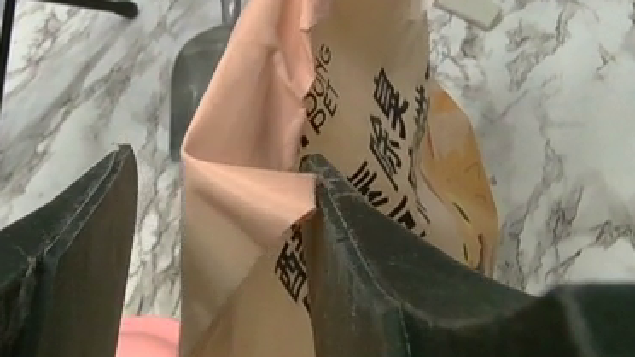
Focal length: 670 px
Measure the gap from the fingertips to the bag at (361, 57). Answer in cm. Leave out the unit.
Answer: 9.8
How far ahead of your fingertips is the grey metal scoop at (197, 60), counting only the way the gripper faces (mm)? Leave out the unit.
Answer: 305
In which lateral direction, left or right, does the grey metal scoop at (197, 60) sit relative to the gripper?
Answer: left
